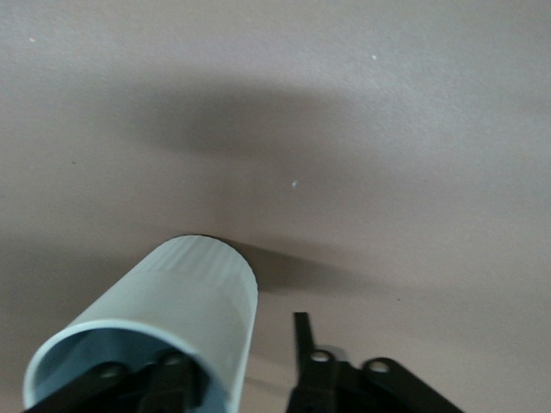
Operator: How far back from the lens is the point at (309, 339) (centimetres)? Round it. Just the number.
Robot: 13
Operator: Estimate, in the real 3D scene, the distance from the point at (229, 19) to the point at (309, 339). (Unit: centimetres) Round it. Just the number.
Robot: 16
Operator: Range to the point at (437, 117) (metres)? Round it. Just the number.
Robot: 0.18
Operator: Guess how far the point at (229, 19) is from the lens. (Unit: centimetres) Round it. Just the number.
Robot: 18
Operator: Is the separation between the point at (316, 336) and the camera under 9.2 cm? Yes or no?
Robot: no
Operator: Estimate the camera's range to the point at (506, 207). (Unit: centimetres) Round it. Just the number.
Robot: 19
